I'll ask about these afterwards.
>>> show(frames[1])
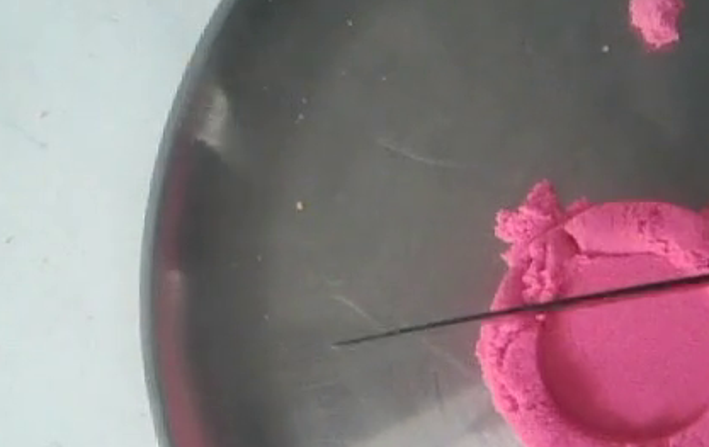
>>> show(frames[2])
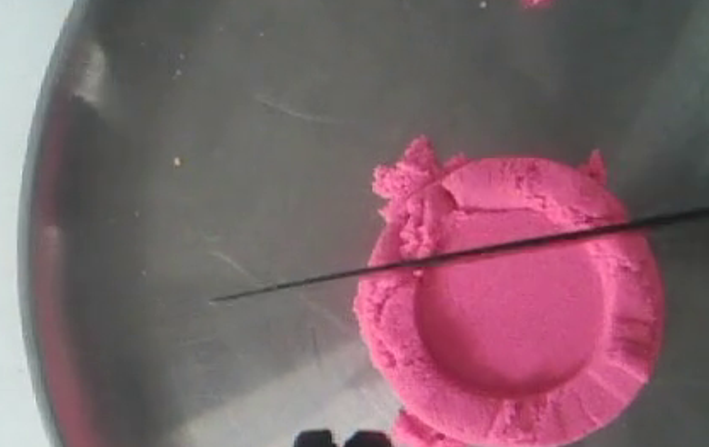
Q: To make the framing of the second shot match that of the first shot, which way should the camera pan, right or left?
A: left
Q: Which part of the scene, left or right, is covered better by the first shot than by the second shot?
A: left
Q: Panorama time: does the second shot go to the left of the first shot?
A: no
